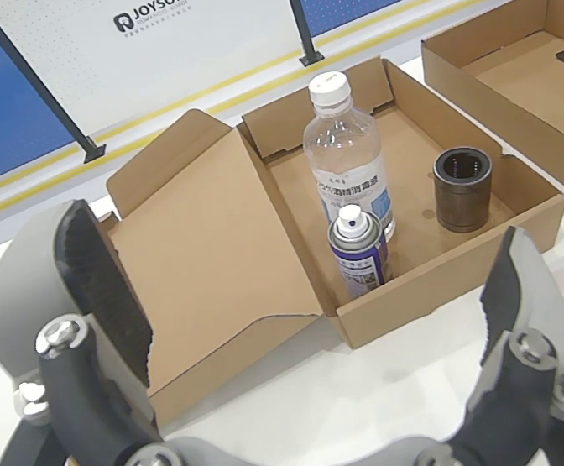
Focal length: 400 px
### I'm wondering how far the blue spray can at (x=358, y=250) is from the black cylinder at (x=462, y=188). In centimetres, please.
11.9 cm

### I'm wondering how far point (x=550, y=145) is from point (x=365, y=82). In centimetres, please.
24.3 cm

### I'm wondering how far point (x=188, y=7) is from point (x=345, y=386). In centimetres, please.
230.1 cm

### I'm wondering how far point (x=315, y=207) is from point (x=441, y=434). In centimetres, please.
26.1 cm

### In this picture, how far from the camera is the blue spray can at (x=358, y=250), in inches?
12.0 in

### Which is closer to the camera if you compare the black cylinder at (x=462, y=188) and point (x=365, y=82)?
the black cylinder at (x=462, y=188)

